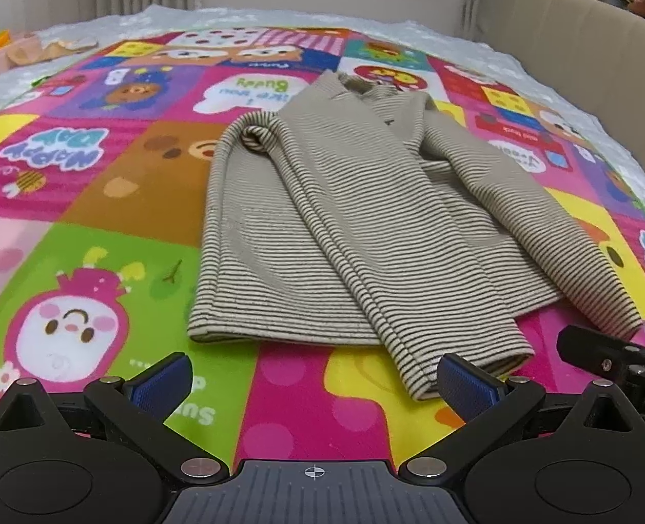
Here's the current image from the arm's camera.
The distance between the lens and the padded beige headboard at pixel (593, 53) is 71 cm.
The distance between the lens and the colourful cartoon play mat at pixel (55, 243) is 24 cm.
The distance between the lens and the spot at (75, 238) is 25 cm.
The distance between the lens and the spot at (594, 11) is 67 cm.
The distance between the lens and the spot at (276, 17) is 101 cm.
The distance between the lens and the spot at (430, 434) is 18 cm.
